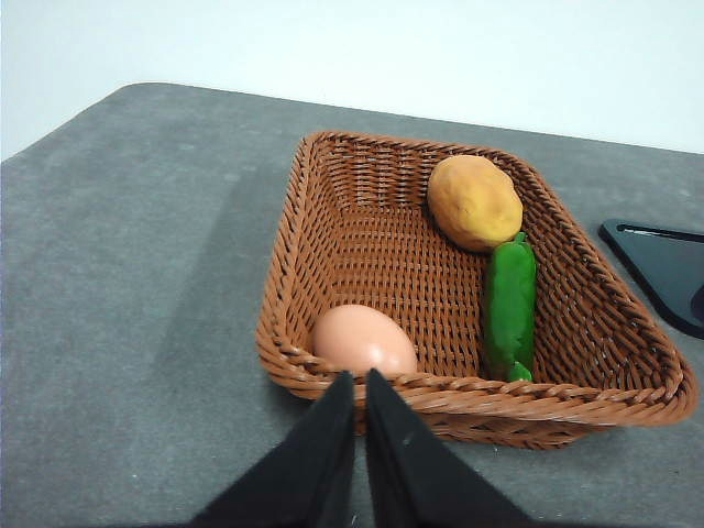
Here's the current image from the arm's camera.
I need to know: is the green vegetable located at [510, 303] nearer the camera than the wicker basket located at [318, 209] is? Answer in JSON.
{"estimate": true}
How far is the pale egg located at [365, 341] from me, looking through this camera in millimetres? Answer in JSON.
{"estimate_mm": 235}
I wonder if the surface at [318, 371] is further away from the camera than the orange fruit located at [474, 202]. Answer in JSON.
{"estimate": false}
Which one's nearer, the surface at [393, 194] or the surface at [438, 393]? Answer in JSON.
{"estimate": "surface at [438, 393]"}
